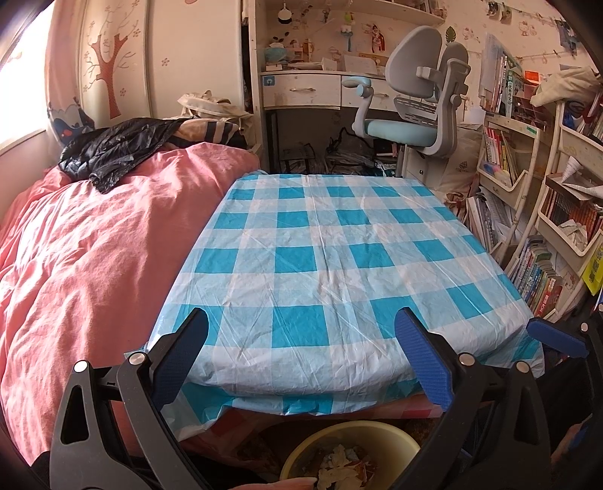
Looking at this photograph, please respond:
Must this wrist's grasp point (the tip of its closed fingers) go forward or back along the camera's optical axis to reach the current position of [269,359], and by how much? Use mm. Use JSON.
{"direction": "forward", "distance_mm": 63}

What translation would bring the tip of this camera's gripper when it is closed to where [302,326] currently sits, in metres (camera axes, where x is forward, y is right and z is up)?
(0.097, 0.003, -0.048)

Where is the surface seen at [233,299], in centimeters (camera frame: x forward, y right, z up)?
(25.8, -7.7, -6.3)

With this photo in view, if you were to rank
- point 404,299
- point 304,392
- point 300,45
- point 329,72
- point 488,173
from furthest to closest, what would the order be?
point 300,45 → point 329,72 → point 488,173 → point 404,299 → point 304,392

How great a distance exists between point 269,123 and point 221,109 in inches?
16.52

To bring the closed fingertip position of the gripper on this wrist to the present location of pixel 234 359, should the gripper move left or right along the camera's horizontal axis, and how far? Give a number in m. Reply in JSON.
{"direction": "left", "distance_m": 0.061}

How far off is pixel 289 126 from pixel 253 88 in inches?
26.45

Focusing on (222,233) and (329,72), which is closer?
(222,233)

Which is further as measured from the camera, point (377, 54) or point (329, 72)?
point (377, 54)

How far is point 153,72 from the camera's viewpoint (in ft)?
2.765

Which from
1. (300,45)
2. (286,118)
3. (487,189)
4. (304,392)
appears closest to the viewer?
(304,392)

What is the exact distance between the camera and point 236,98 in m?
0.998

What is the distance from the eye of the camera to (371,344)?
20.3cm

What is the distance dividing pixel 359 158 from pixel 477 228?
3.131 feet

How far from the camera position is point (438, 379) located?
0.063 meters

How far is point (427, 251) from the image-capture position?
32.5 cm

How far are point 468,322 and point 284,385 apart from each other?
0.701ft

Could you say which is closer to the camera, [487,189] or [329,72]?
[487,189]

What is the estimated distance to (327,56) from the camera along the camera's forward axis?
1256mm

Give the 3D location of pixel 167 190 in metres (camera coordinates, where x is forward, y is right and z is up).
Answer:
(0.426, -0.281, 0.114)

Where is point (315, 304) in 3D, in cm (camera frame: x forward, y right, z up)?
(25.3, 1.7, -6.6)

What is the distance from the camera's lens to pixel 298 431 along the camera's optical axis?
1.211 ft

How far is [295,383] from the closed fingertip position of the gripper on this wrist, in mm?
103

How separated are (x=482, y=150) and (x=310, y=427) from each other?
1176mm

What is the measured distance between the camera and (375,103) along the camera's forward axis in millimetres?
1045

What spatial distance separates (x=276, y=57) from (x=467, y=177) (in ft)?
4.084

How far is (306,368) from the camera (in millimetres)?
187
